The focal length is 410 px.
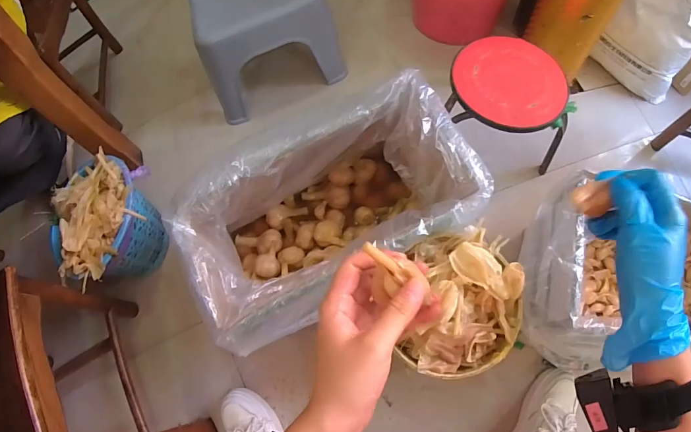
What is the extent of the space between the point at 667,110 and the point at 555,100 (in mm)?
527

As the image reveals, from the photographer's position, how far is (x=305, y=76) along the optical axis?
999mm

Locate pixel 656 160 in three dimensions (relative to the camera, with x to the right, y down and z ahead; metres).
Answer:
(0.832, -0.190, 0.867)

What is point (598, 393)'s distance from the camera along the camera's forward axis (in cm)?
23.6

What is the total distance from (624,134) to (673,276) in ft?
2.715

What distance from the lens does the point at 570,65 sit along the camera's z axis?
2.469ft

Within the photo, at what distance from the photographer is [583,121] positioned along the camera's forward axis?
864mm

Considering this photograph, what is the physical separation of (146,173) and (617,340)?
0.827m

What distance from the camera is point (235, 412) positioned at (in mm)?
693

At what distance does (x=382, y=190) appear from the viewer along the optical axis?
818 mm

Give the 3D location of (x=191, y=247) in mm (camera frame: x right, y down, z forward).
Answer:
(-227, 37, 563)

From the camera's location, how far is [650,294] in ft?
0.672

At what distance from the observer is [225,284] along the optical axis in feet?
1.889

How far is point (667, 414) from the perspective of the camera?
0.181m

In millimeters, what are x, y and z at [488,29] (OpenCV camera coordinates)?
(335, -495, 921)
